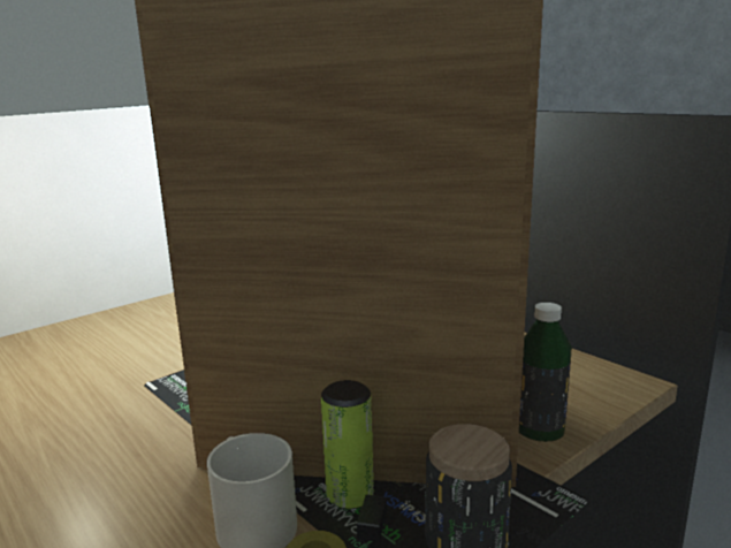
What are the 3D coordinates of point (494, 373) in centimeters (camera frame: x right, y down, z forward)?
(13.6, 10.6, 66.0)

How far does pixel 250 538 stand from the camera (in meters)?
0.598

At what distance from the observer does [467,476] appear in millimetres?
555

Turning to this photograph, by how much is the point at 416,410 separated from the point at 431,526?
128mm

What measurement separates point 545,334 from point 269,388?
1.103 ft

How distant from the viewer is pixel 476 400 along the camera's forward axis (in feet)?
2.207

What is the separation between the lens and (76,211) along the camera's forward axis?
3.886ft

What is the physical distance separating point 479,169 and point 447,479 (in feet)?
0.952

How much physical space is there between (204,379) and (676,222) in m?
0.718

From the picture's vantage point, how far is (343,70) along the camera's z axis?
1.898 ft

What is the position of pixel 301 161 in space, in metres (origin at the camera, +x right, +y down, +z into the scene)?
(-0.064, -0.112, 0.610)

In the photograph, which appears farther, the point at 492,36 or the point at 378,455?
the point at 378,455

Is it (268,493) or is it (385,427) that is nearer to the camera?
(268,493)

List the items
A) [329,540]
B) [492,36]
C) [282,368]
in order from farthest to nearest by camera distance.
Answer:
[282,368] > [329,540] > [492,36]

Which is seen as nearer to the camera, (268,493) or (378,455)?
(268,493)

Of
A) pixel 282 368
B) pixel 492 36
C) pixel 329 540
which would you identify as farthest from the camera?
pixel 282 368

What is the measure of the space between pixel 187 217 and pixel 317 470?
33.1 centimetres

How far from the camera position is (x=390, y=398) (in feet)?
2.243

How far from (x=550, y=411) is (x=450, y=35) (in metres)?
0.468

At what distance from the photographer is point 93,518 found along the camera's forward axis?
0.663 meters

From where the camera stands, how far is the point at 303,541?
23.68 inches

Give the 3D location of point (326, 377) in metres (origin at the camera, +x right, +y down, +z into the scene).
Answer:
(-0.044, 0.115, 0.684)

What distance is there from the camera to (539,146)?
1.086 meters
